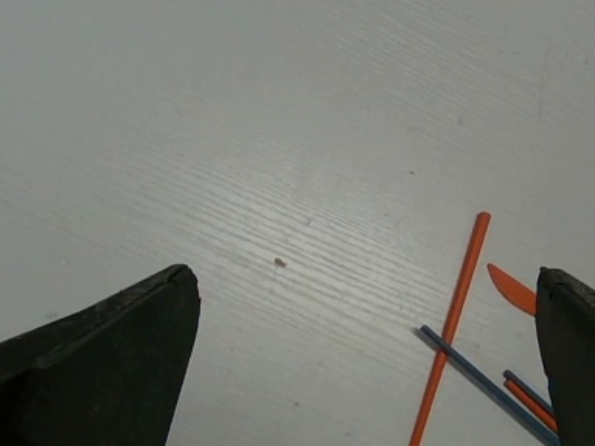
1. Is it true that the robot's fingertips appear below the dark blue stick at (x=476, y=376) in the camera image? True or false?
false
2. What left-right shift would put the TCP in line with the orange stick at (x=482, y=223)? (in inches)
right by 2.6 inches
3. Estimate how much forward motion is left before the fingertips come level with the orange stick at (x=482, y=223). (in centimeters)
~16.2 centimeters
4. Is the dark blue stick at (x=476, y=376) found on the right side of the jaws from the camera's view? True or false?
true
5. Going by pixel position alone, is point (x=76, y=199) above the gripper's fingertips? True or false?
true
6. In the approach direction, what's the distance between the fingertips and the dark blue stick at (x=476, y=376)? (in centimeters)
~7.4 centimeters
